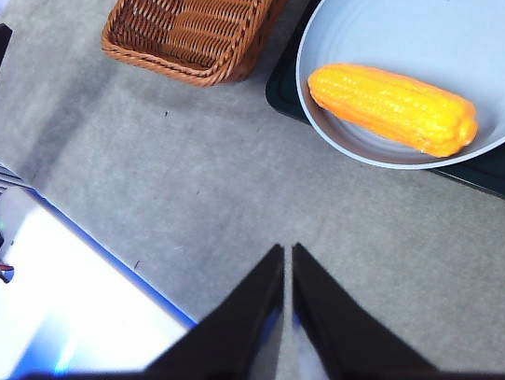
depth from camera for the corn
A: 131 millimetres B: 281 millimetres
B
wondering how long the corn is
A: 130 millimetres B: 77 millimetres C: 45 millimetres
A
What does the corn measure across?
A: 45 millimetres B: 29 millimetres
A
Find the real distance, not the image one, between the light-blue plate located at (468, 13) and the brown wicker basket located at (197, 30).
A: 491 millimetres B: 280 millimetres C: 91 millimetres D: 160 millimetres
B
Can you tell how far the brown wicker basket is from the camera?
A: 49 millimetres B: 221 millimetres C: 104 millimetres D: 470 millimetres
D
